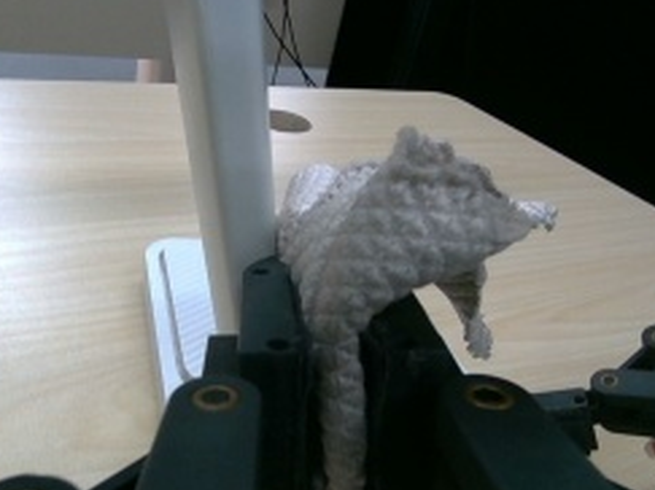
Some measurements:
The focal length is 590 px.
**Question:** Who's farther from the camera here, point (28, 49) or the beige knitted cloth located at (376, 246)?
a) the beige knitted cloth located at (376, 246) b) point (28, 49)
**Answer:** b)

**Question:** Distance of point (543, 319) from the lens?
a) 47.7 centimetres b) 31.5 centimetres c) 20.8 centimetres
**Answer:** b)

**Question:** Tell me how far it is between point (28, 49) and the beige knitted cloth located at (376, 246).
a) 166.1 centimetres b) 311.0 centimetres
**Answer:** a)

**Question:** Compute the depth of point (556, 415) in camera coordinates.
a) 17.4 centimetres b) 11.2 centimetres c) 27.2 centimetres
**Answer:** a)

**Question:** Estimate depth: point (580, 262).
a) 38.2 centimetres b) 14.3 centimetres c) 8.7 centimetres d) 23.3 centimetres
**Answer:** a)

